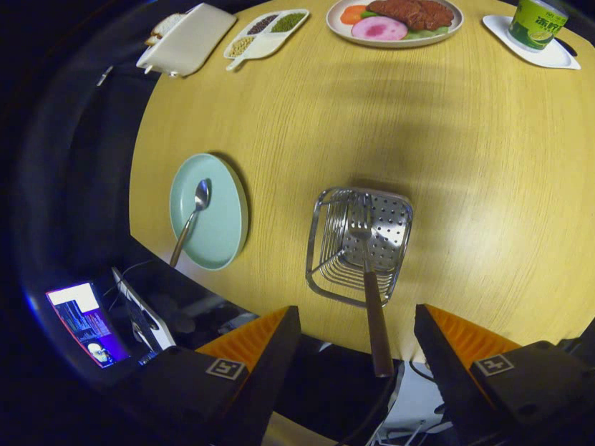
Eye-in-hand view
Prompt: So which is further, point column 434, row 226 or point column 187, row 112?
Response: Point column 187, row 112.

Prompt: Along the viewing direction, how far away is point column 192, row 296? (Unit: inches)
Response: About 51.6 inches.

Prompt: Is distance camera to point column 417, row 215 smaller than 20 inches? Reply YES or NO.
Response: YES.

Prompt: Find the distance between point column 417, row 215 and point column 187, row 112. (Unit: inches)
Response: About 20.0 inches.

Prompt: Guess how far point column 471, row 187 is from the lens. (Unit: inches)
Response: About 8.3 inches.

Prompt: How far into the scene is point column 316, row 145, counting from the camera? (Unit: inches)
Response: About 11.6 inches.

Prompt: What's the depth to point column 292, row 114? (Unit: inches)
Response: About 12.0 inches.

